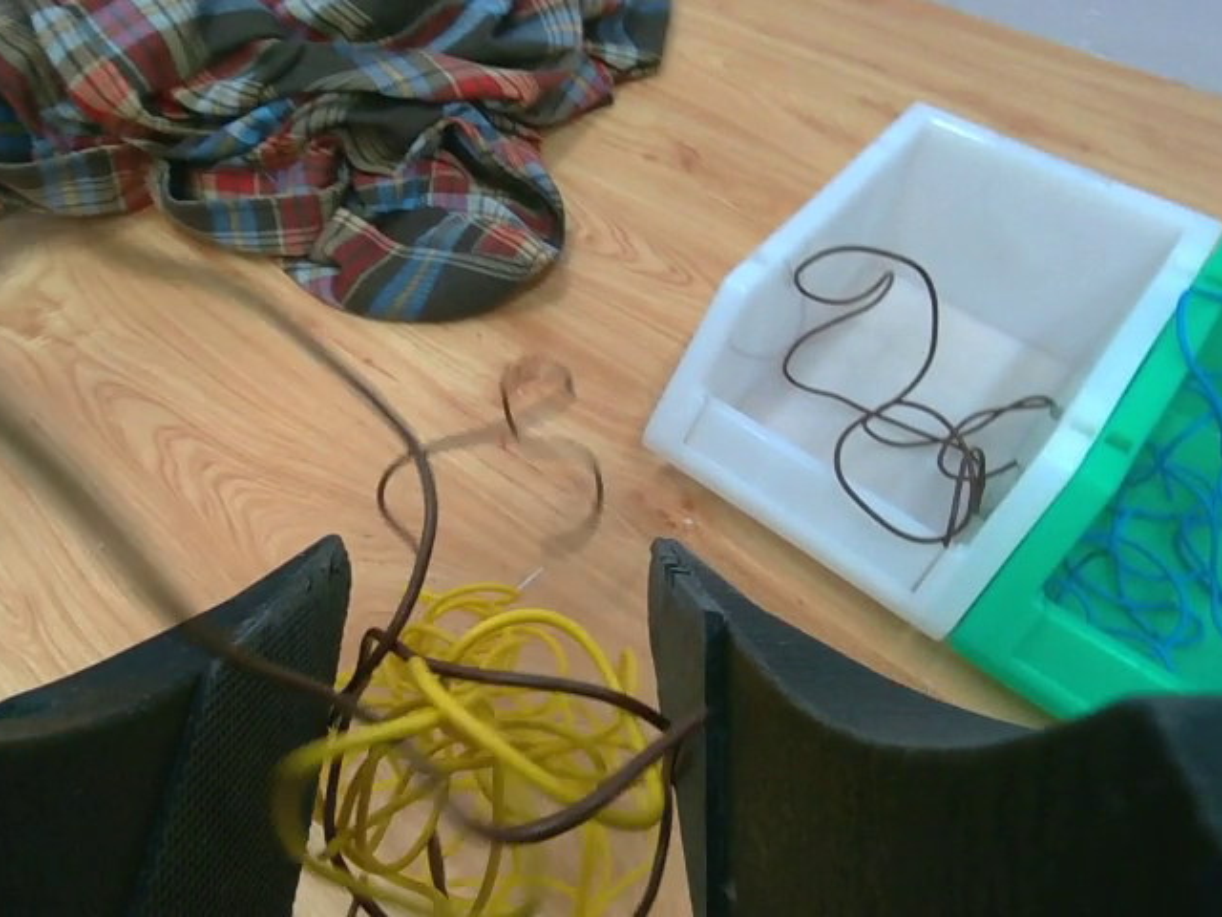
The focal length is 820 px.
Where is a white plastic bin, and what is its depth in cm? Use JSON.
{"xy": [1060, 256], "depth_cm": 32.5}
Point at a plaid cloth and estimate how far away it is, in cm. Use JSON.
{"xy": [323, 125], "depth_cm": 37.3}
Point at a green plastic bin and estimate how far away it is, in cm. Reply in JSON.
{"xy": [1026, 635], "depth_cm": 24.3}
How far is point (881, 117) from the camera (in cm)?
46.4
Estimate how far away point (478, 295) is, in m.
0.370
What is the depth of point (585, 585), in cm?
30.2
